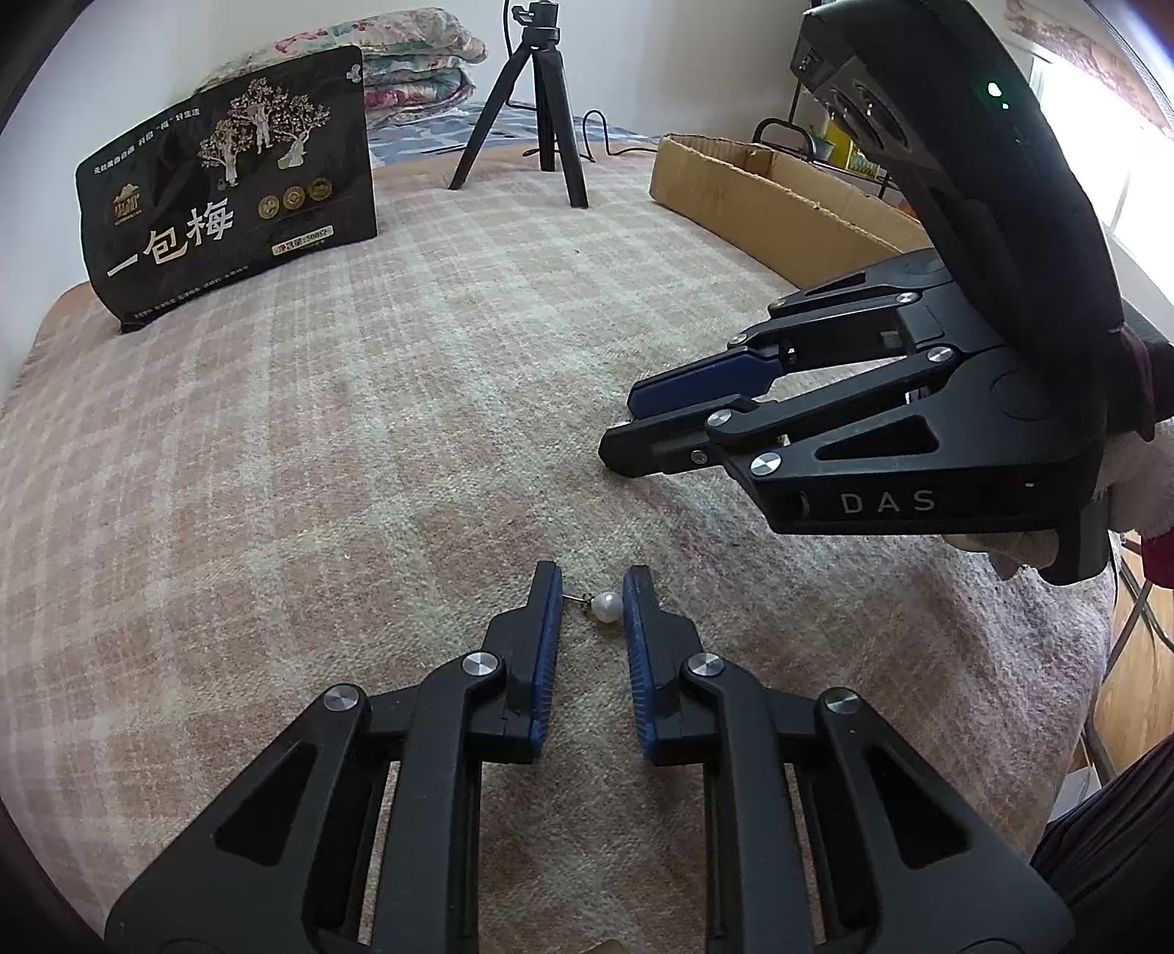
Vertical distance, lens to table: 11.9 cm
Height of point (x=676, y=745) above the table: 3.8 cm
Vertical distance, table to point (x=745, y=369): 3.4 cm
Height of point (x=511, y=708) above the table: 3.5 cm
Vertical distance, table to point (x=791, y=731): 4.3 cm
